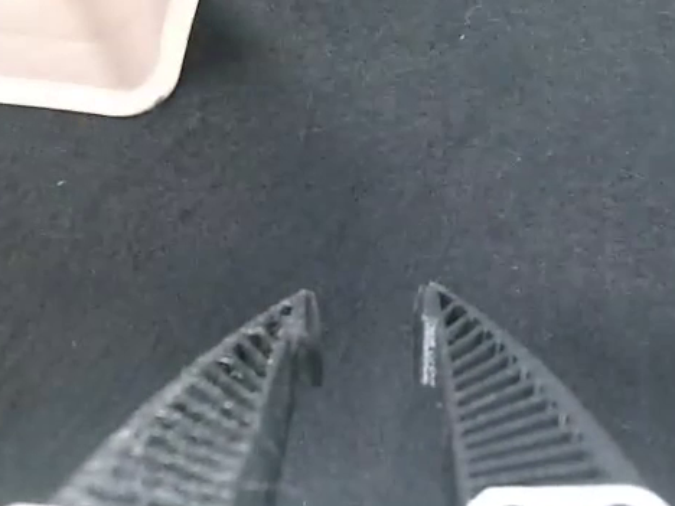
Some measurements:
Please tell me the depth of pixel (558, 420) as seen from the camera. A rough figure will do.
About 0.09 m.

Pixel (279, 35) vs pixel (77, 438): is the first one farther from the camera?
Yep.

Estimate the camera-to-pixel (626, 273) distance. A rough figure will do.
About 0.20 m.

